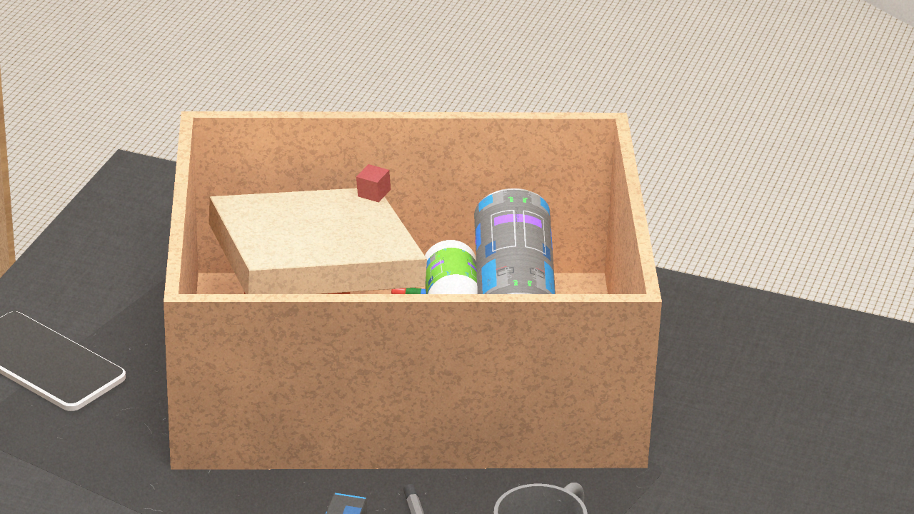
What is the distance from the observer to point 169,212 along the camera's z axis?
2.518 metres

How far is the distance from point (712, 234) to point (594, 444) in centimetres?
205.8

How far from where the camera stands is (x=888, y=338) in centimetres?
237.6

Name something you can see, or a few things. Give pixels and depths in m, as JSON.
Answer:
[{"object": "cube", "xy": [373, 183], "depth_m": 2.318}, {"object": "phone", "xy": [53, 363], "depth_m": 2.294}]

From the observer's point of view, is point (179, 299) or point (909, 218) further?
point (909, 218)

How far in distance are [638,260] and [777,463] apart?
0.213 meters

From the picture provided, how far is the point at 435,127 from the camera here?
2.351 metres

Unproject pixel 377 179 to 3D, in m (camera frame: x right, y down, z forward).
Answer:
(-0.070, -0.069, 2.319)

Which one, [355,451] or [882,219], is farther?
[882,219]

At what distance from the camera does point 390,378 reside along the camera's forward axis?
2.145 metres

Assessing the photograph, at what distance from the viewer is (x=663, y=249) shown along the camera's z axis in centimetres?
417.9

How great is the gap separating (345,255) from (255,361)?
143 millimetres

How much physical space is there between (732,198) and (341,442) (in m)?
2.216

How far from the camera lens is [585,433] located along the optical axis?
2.185 meters

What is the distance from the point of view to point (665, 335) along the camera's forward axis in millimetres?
2371

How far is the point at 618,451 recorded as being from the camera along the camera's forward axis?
219.7 centimetres

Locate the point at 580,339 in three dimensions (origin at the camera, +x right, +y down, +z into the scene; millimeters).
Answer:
(100, 67, 2132)
